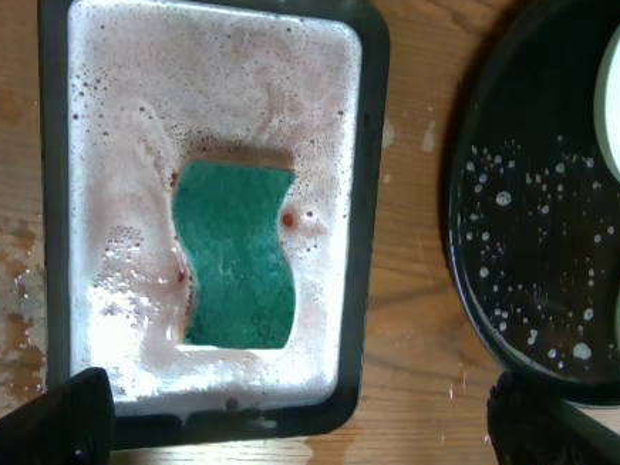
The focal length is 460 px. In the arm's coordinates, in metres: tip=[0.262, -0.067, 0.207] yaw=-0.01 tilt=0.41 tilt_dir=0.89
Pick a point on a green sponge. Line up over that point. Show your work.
Green sponge: pixel (228, 202)
Where the gripper would land: (219, 244)
Error right in the image ≈ 0.006 m
Error up in the image ≈ 0.025 m
Image right, in the arm's axes = (cos(yaw), sin(yaw)) = (cos(-0.01), sin(-0.01)) = (1.000, -0.010)
Image up, in the arm's axes = (-sin(yaw), cos(yaw)) = (0.010, 1.000)
Move = error right × image right + error up × image up = 0.006 × (1.000, -0.010) + 0.025 × (0.010, 1.000) = (0.006, 0.025) m
Goal = tip + move = (0.262, -0.067) + (0.006, 0.025) = (0.268, -0.042) m
Length of the move = √(0.006² + 0.025²) = 0.026 m
Already lined up (within 0.02 m)? 0.026 ≥ 0.02, so no
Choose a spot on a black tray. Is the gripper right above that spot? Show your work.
Black tray: pixel (211, 427)
Where the gripper would land: (219, 244)
Error right in the image ≈ -0.007 m
Error up in the image ≈ -0.121 m
Image right, in the arm's axes = (cos(yaw), sin(yaw)) = (cos(-0.01), sin(-0.01)) = (1.000, -0.010)
Image up, in the arm's axes = (-sin(yaw), cos(yaw)) = (0.010, 1.000)
Move = error right × image right + error up × image up = -0.007 × (1.000, -0.010) + (-0.121) × (0.010, 1.000) = (-0.008, -0.121) m
Goal = tip + move = (0.262, -0.067) + (-0.008, -0.121) = (0.254, -0.188) m
Length of the move = √((-0.008)² + (-0.121)²) = 0.121 m
Lined up (within 0.02 m)? 0.121 ≥ 0.02, so no
